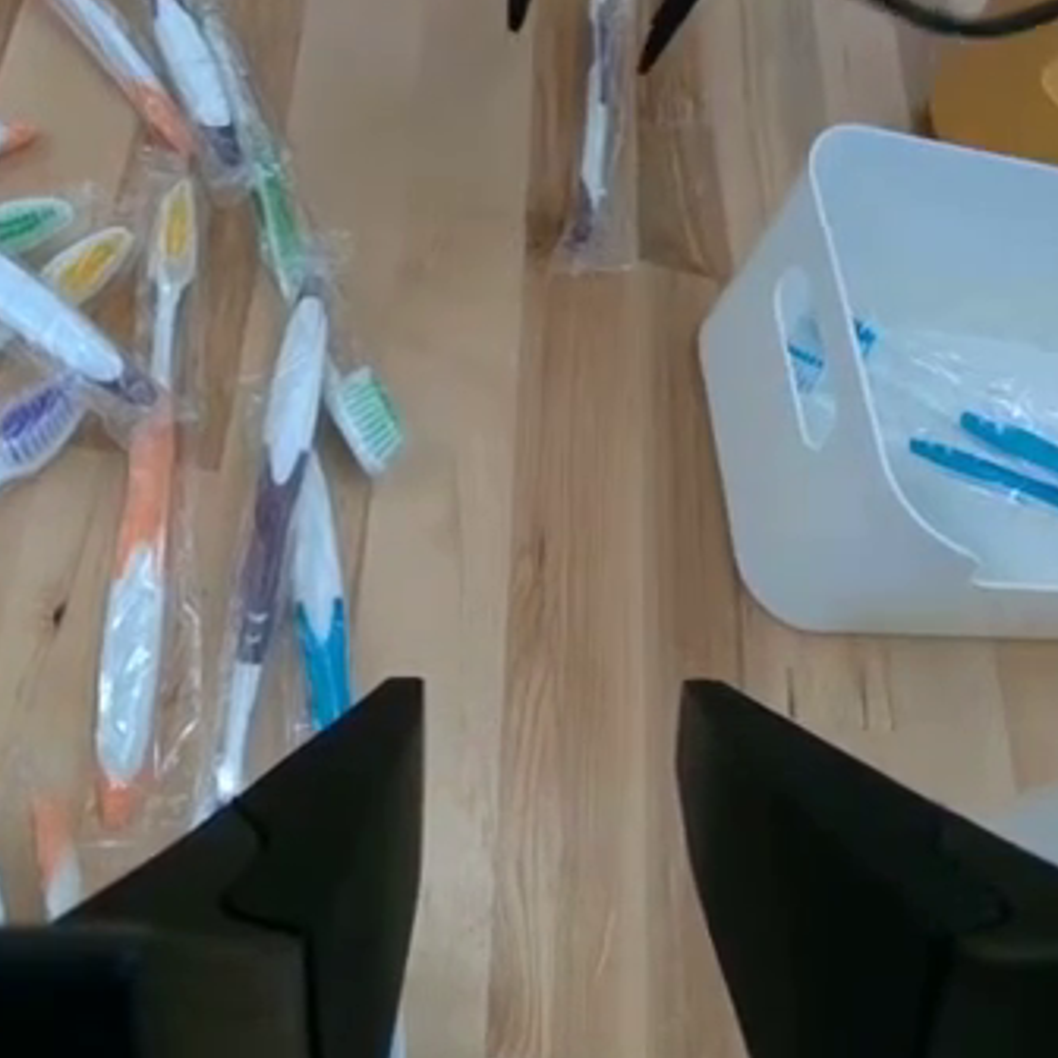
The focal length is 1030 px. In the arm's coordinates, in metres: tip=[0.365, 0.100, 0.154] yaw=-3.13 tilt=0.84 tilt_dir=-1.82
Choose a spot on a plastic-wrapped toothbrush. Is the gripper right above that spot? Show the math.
Plastic-wrapped toothbrush: pixel (4, 294)
Where the gripper would land: (313, 897)
Gap right in the image ≈ -0.095 m
Gap up in the image ≈ 0.144 m
Image right, in the arm's axes = (cos(yaw), sin(yaw)) = (cos(-3.13), sin(-3.13)) = (-1.000, -0.012)
Image up, in the arm's axes = (-sin(yaw), cos(yaw)) = (0.012, -1.000)
Move = gap right · image right + gap up · image up = -0.095 · (-1.000, -0.012) + 0.144 · (0.012, -1.000) = (0.097, -0.143) m
Goal = tip + move = (0.365, 0.100) + (0.097, -0.143) = (0.462, -0.043) m
Length of the move = √(0.097² + (-0.143)²) = 0.173 m
Lined up (within 0.02 m)? 0.173 ≥ 0.02, so no
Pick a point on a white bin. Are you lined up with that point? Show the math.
White bin: pixel (930, 237)
Where the gripper would land: (313, 897)
Gap right in the image ≈ 0.190 m
Gap up in the image ≈ 0.215 m
Image right, in the arm's axes = (cos(yaw), sin(yaw)) = (cos(-3.13), sin(-3.13)) = (-1.000, -0.012)
Image up, in the arm's axes = (-sin(yaw), cos(yaw)) = (0.012, -1.000)
Move = gap right · image right + gap up · image up = 0.190 · (-1.000, -0.012) + 0.215 · (0.012, -1.000) = (-0.187, -0.217) m
Goal = tip + move = (0.365, 0.100) + (-0.187, -0.217) = (0.178, -0.117) m
Length of the move = √((-0.187)² + (-0.217)²) = 0.286 m
Lined up (within 0.02 m)? 0.286 ≥ 0.02, so no
